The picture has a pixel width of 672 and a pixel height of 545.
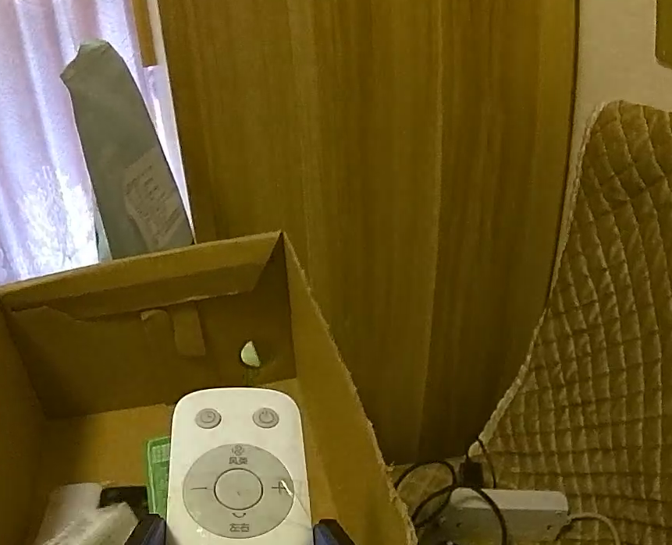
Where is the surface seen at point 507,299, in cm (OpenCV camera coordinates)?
(25.4, 3.3, 83.9)

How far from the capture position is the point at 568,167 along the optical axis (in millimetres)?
758

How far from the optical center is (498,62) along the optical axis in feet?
2.169

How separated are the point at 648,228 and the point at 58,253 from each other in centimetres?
136.2

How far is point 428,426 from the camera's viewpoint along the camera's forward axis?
35.80 inches

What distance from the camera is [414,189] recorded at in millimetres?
707

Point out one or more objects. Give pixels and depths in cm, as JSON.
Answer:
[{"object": "white remote", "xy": [238, 516], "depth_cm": 13.1}]

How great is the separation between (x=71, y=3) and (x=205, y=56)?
854 mm

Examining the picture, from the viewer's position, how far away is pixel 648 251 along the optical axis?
0.559m

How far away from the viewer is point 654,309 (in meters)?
0.550

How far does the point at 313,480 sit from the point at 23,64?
126.1 centimetres

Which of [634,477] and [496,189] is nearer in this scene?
[634,477]

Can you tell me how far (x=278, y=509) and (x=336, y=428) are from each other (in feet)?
0.551

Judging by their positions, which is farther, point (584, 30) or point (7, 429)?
point (584, 30)

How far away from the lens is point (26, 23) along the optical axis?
3.741 feet

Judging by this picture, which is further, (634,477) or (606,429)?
(606,429)

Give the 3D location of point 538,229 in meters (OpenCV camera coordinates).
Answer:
(0.286, -0.069, 0.794)

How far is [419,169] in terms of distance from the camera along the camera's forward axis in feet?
2.284
